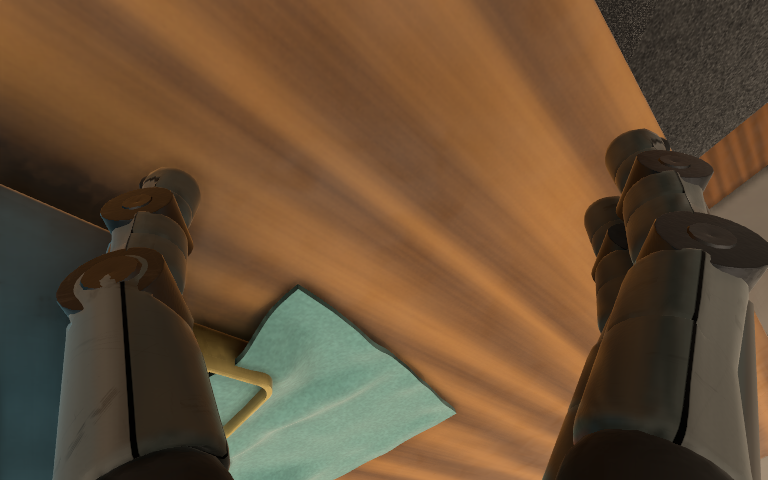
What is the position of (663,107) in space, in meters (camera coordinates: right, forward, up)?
(0.801, 1.083, 0.380)

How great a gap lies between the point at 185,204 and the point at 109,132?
0.186ft

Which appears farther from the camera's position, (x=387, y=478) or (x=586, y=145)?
(x=387, y=478)

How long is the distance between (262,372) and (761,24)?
1.477m

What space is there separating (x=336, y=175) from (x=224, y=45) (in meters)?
0.065

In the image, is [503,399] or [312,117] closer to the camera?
[312,117]

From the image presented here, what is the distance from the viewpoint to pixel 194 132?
14.9 centimetres

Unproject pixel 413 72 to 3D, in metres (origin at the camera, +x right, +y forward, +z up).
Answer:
(0.012, 0.154, 0.068)

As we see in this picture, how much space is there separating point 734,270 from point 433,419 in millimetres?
289

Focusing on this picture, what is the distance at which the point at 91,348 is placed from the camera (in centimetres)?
6.3

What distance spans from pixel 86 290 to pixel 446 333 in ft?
0.711

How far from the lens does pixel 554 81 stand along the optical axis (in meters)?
0.170

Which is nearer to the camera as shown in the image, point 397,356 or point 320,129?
point 320,129

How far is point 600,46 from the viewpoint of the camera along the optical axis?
0.166 m

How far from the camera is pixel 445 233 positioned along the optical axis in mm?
207

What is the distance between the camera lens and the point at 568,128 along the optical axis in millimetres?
186

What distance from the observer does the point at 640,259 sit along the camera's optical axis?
70 millimetres

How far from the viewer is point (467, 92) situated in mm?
164

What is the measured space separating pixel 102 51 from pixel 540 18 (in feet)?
0.534

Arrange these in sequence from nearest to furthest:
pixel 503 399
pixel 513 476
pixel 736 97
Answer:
pixel 503 399
pixel 513 476
pixel 736 97

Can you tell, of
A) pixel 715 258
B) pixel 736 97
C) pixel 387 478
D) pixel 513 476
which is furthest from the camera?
pixel 736 97

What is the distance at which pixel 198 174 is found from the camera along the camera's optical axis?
0.158 metres

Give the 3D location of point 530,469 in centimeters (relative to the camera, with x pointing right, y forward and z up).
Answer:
(17.2, 44.3, -26.9)
